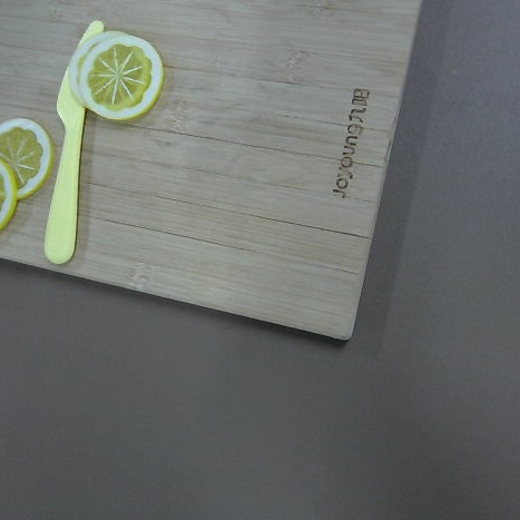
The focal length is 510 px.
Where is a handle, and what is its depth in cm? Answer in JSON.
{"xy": [60, 233], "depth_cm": 35.1}
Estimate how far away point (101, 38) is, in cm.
35.5
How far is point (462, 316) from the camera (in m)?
0.313
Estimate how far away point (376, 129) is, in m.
0.319
